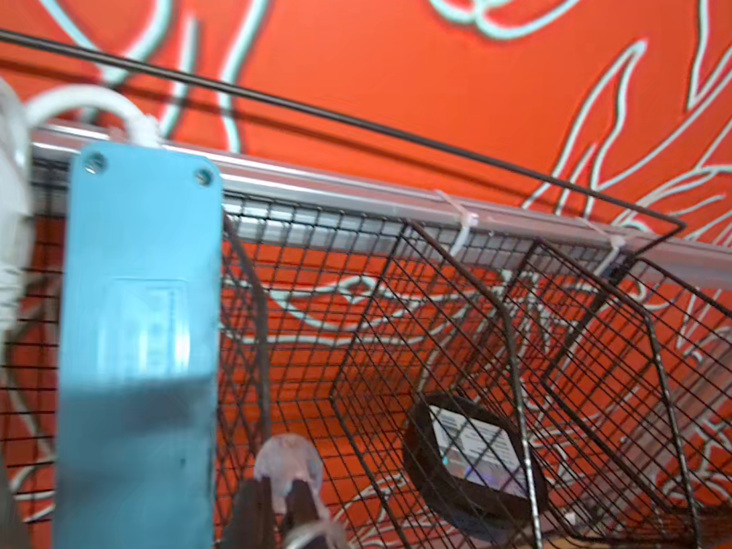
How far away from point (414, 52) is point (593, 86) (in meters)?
0.140

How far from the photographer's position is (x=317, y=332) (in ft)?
1.045

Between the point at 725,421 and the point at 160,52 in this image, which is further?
the point at 725,421

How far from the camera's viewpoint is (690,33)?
329mm

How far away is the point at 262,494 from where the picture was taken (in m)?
0.087

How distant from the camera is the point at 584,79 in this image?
0.307 meters

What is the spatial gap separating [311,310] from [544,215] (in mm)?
179

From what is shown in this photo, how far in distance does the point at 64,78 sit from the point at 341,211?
0.139 metres

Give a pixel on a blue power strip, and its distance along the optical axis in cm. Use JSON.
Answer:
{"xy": [140, 345], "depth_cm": 13.3}

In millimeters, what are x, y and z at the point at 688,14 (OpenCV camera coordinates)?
(197, -154, 318)

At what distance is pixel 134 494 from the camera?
132mm

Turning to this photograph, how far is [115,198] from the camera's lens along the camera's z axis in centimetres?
13.0

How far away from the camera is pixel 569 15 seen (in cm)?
27.4

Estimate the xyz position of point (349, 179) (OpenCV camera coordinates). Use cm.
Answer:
(-1.1, -5.0, 25.1)

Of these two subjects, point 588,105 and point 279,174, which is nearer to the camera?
point 279,174

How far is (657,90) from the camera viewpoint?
34.5cm

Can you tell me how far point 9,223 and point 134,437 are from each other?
7.0cm

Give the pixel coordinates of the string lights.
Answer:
(290,462)

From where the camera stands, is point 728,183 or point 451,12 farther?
point 728,183
